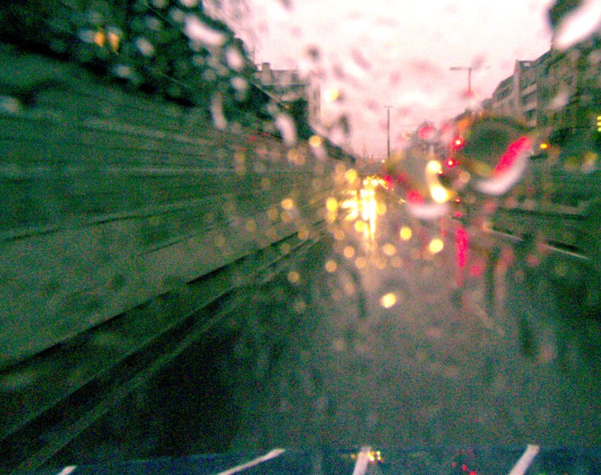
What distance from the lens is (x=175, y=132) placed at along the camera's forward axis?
755cm

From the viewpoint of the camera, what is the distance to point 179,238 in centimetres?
778

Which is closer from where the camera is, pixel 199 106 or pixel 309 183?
pixel 199 106

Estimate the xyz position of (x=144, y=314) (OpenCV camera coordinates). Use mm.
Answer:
(-1968, 970, 6794)

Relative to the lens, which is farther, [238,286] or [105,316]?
[238,286]

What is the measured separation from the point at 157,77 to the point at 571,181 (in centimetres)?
3293

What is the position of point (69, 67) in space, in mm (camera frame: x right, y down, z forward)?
(-2145, -1616, 4871)

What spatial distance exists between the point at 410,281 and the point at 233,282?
3.21 metres

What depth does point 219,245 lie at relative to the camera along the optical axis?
31.4 feet

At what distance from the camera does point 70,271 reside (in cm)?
510

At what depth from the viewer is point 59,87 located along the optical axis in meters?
4.89

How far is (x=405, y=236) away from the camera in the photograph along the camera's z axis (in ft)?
59.9

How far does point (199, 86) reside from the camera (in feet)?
29.7

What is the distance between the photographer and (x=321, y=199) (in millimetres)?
26922

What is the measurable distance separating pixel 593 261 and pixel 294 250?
7.88 metres

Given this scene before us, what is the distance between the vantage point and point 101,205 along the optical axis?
5621mm

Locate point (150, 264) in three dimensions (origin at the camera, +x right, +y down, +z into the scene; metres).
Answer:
(-1.90, 0.33, 6.76)

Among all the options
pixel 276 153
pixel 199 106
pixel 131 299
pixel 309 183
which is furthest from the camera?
pixel 309 183

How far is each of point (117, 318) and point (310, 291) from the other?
362 centimetres

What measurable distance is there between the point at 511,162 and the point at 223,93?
1720 inches

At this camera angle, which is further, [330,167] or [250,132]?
[330,167]

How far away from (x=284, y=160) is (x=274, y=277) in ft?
21.6

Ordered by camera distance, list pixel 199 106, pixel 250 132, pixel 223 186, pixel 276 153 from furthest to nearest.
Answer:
pixel 276 153, pixel 250 132, pixel 223 186, pixel 199 106
